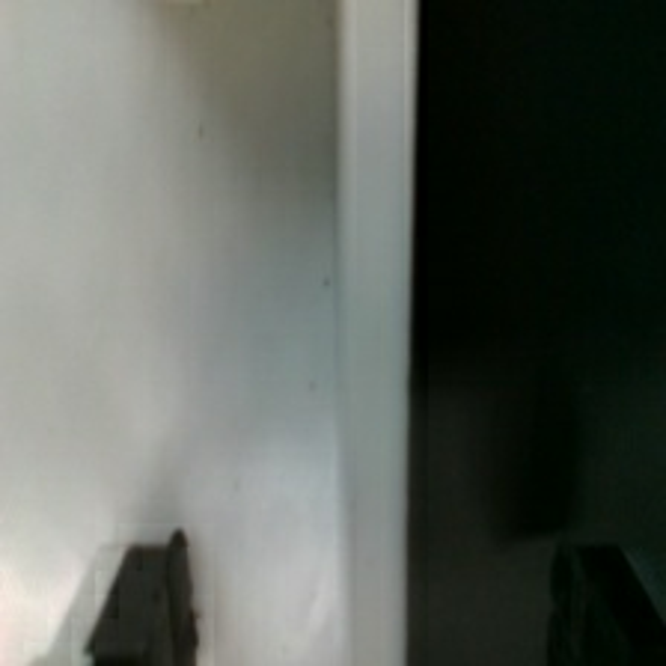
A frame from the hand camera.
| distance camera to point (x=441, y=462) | 0.080 m |
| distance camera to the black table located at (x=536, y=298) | 0.084 m |
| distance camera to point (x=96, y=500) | 0.083 m |
